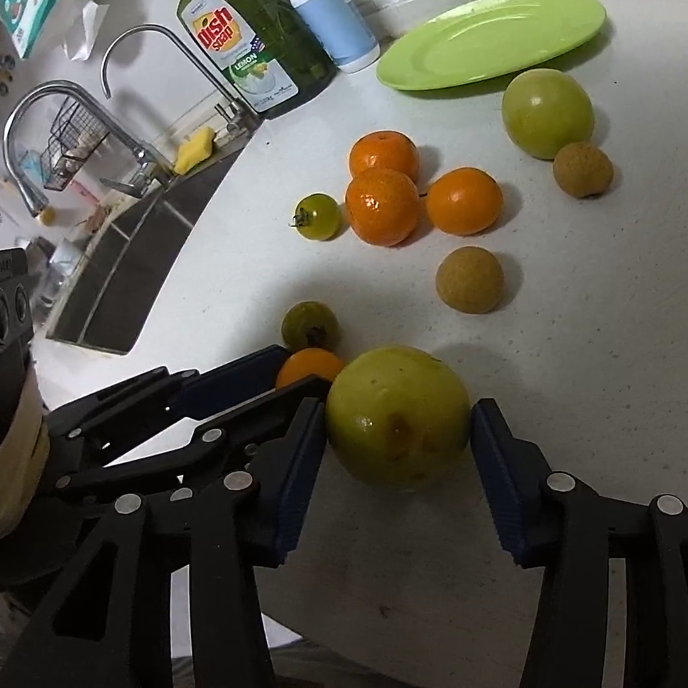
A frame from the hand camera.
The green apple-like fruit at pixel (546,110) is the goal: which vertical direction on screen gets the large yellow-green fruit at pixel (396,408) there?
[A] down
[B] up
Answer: [B] up
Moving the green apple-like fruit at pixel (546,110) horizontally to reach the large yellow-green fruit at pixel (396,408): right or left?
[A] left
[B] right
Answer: [A] left
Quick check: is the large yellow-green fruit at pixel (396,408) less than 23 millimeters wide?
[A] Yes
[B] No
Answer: [B] No
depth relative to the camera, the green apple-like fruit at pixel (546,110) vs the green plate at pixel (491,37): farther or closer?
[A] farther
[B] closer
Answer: [B] closer
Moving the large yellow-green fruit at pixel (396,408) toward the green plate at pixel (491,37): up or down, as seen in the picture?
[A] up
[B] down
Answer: [A] up
